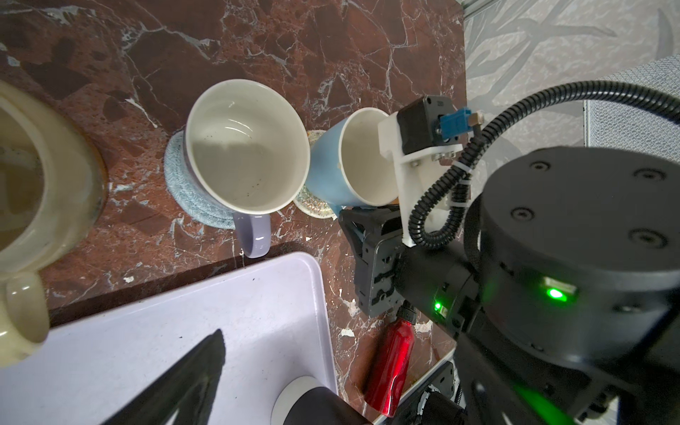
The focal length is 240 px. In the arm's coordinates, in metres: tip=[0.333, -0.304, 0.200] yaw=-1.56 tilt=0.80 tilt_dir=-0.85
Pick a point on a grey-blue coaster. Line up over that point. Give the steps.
Grey-blue coaster: at (213, 216)
Where the gripper would land: (221, 268)
Error right in the image: about -0.008 m
Error up in the image: about 0.050 m
Image right, in the arm's axes = (cos(yaw), sin(yaw)) = (cos(-1.56), sin(-1.56)) = (0.011, -1.000)
Image up, in the arm's axes = (-sin(yaw), cos(yaw)) = (1.000, 0.011)
Move = error right * image right + error up * image up = -0.008 * (0.011, -1.000) + 0.050 * (1.000, 0.011) = (0.050, 0.009) m
New position = tip + move = (0.333, -0.304) + (0.050, 0.009) = (0.383, -0.295) m
Distance to move = sqrt(0.050^2 + 0.009^2) = 0.051 m
Lined up before the move (within 0.02 m)? 0.051 >= 0.02, so no
